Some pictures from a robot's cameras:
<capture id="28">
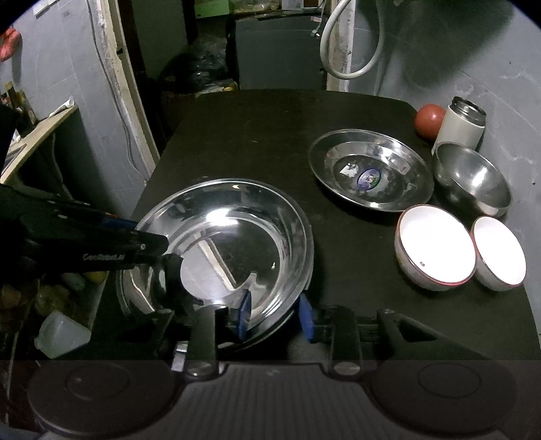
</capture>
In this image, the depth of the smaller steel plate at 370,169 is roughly 0.301 meters.
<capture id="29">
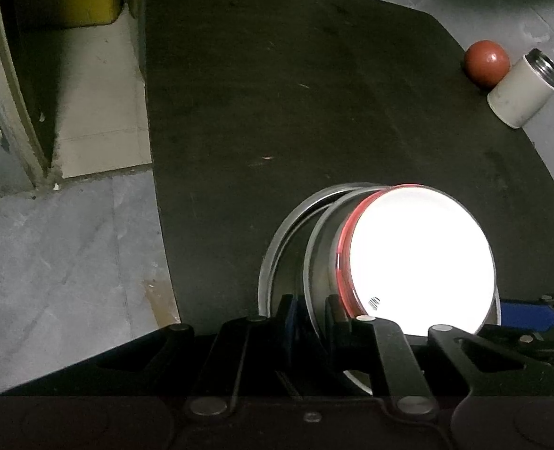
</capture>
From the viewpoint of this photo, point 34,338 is 0.746 meters away.
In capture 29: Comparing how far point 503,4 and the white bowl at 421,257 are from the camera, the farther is point 503,4.
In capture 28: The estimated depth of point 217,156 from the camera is 0.323 meters.
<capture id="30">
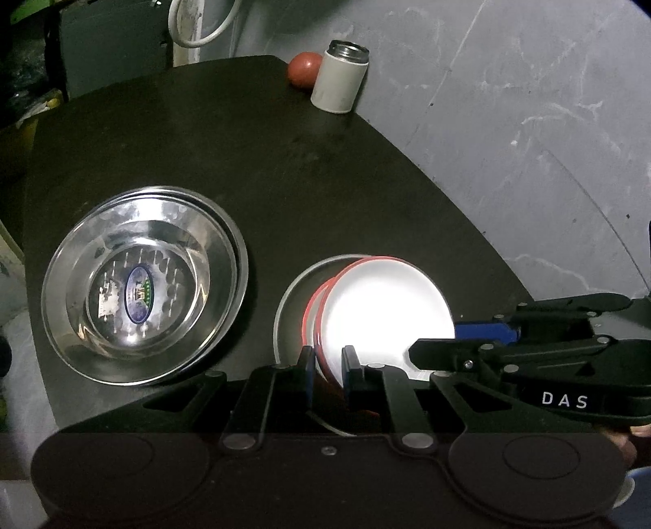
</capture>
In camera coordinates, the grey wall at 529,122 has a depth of 0.242 meters.
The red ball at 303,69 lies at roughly 0.384 meters from the camera.
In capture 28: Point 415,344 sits 0.062 meters from the camera.
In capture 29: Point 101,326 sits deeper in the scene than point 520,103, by 0.460 meters.
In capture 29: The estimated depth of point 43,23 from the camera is 1.138 meters.
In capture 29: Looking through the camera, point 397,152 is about 0.298 meters away.
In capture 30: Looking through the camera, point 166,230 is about 0.219 meters away.
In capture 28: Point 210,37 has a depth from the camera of 1.346 meters.
